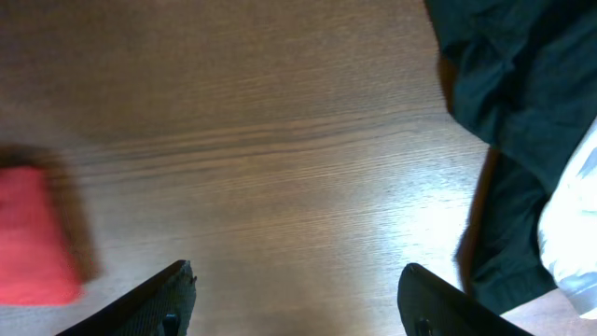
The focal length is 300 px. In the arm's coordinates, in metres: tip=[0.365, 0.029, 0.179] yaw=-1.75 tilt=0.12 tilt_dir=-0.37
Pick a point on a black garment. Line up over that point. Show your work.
Black garment: pixel (519, 45)
Where the gripper would land: (292, 142)
Error right in the image: about 0.181 m
Error up in the image: about 0.082 m
Image right, in the arm's axes = (cos(yaw), sin(yaw)) = (cos(-1.75), sin(-1.75)) = (-0.178, -0.984)
Image up, in the arm's axes = (-sin(yaw), cos(yaw)) = (0.984, -0.178)
Move = error right * image right + error up * image up = 0.181 * (-0.178, -0.984) + 0.082 * (0.984, -0.178) = (0.048, -0.193) m
Goal = tip + move = (0.365, 0.029) + (0.048, -0.193) = (0.413, -0.164) m
Length of the move = sqrt(0.048^2 + (-0.193)^2) = 0.199 m
Lined up already (within 0.02 m)? 0.199 >= 0.02, so no
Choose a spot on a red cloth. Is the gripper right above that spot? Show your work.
Red cloth: pixel (40, 281)
Where the gripper would land: (292, 142)
Error right in the image: about -0.249 m
Error up in the image: about -0.136 m
Image right, in the arm's axes = (cos(yaw), sin(yaw)) = (cos(-1.75), sin(-1.75)) = (-0.178, -0.984)
Image up, in the arm's axes = (-sin(yaw), cos(yaw)) = (0.984, -0.178)
Move = error right * image right + error up * image up = -0.249 * (-0.178, -0.984) + (-0.136) * (0.984, -0.178) = (-0.090, 0.269) m
Goal = tip + move = (0.365, 0.029) + (-0.090, 0.269) = (0.275, 0.298) m
Length of the move = sqrt((-0.090)^2 + 0.269^2) = 0.284 m
Lined up (within 0.02 m)? 0.284 >= 0.02, so no
